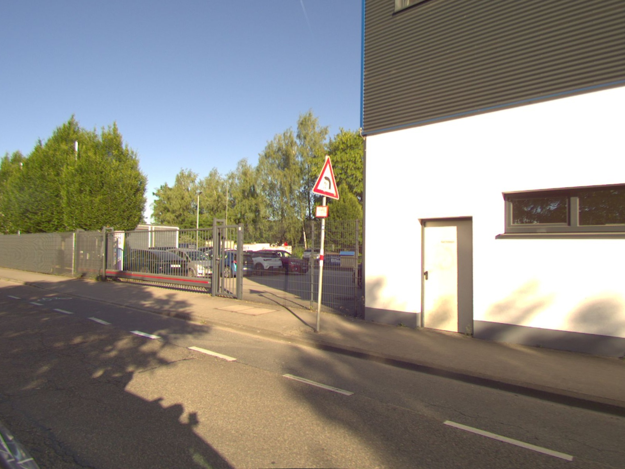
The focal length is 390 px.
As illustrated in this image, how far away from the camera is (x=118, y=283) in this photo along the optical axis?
53.8 feet

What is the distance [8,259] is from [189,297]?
19.2 meters

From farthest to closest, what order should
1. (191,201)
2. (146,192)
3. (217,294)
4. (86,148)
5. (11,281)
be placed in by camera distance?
(191,201), (86,148), (146,192), (11,281), (217,294)

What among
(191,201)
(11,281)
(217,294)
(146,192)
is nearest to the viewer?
(217,294)

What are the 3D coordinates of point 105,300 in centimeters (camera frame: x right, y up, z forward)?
(-623, -192, 1154)

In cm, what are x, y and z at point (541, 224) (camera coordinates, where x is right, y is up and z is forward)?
(374, 16, 647)

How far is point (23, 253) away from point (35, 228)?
91.8 inches

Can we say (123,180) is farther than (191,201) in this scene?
No

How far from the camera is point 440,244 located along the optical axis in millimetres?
7499

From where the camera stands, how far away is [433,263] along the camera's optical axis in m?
7.60

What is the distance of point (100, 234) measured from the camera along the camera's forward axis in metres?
16.6

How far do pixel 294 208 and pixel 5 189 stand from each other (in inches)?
1303

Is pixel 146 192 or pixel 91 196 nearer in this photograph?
pixel 91 196

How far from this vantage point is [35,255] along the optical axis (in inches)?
821

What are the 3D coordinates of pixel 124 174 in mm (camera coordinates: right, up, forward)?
(-8897, 2737, 18118)

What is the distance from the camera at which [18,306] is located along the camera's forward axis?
9906mm

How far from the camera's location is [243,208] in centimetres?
5697

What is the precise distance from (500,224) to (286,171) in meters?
45.6

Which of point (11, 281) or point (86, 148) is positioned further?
point (86, 148)

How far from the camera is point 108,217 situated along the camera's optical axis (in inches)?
703

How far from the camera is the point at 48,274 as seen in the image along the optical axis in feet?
66.2

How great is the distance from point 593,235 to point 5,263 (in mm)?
29942

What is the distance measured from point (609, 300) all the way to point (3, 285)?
1941 centimetres
